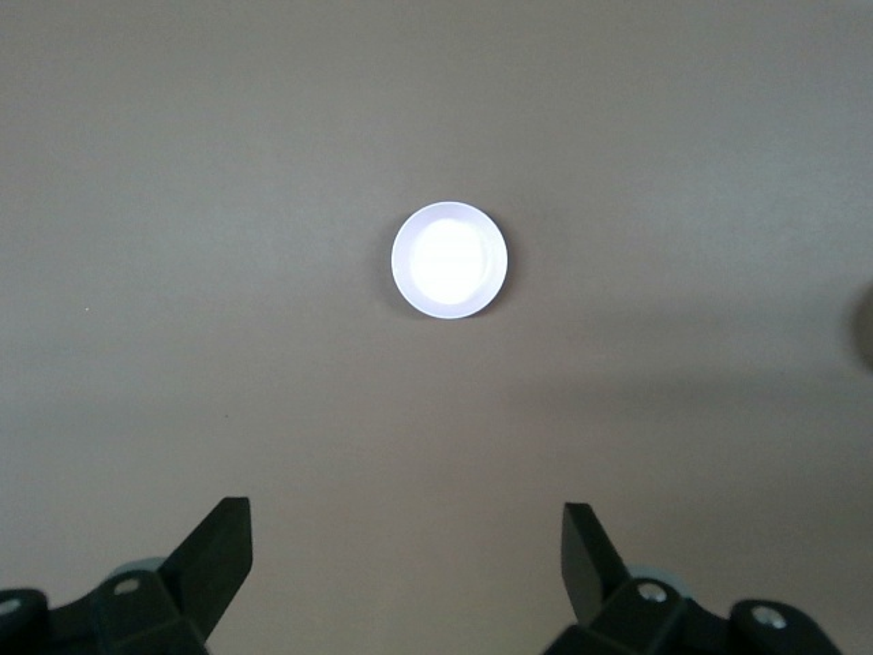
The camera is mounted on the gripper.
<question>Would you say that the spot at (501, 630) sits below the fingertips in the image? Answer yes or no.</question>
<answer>yes</answer>
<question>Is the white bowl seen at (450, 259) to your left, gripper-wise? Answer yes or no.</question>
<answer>no</answer>
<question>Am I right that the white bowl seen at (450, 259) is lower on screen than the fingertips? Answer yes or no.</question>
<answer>no</answer>
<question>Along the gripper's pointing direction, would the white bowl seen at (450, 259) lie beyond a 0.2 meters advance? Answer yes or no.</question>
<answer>yes</answer>
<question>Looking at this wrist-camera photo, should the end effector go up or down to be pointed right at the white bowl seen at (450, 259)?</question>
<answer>up</answer>
